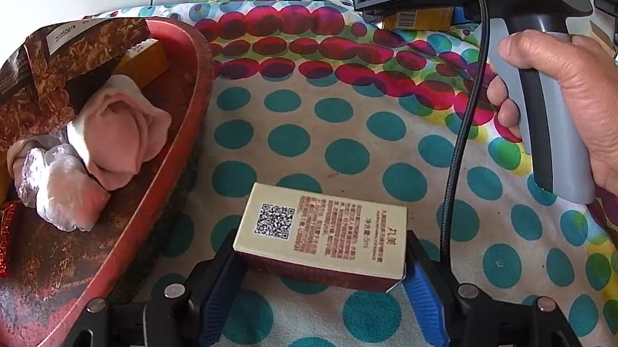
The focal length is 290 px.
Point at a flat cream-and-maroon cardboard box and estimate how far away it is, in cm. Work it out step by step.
Pixel: (323, 236)
Edges: (239, 225), (405, 252)
Apparent size = sqrt((405 - 239)**2 + (252 - 225)**2) = 168 px
Actual size ~ 6.0 cm
Depth = focal length * actual size / apparent size = 290 * 6.0 / 168 = 10.4 cm
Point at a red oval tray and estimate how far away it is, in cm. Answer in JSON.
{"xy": [149, 208], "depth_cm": 9.2}
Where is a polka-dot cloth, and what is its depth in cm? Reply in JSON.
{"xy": [326, 156], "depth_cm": 15.8}
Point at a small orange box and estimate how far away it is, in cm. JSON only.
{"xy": [146, 62], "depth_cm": 19.1}
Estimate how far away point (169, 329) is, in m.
0.056
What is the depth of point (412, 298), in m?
0.092
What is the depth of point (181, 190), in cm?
11.9
